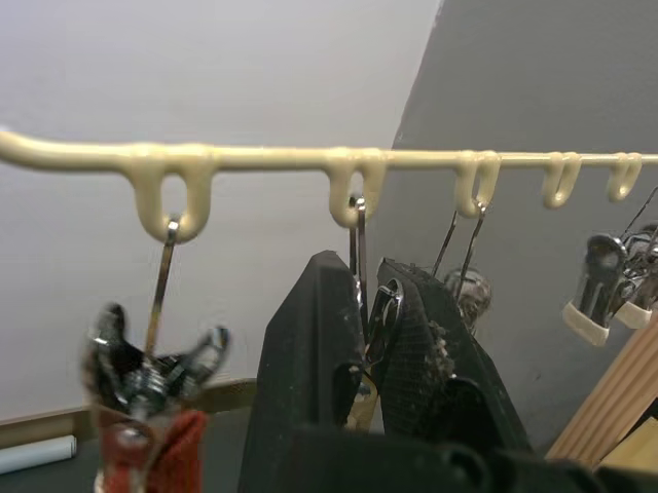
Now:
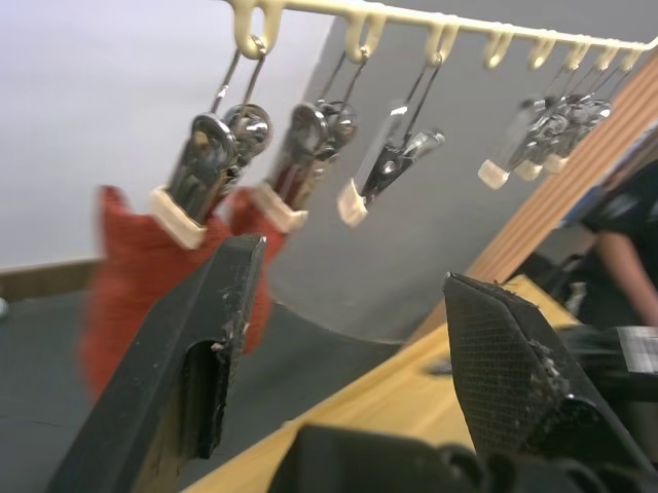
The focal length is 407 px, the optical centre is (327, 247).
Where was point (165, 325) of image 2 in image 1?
on the gripper
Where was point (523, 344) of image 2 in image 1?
on the gripper
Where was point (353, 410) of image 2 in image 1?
out of view
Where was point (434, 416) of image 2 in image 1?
out of view
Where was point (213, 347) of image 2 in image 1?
on the gripper
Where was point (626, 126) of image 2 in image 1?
out of view
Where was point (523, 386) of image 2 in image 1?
on the gripper
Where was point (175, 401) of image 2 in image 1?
on the gripper
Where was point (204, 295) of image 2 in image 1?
on the gripper
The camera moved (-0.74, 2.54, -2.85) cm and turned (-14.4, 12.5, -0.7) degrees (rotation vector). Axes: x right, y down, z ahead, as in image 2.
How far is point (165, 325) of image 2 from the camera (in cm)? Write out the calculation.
Same point in image 1: it moves with the camera, so can't triangulate
Estimated depth ≈ 6.4 cm
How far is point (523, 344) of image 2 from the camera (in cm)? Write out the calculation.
Same point in image 1: it moves with the camera, so can't triangulate
Estimated depth ≈ 7.0 cm
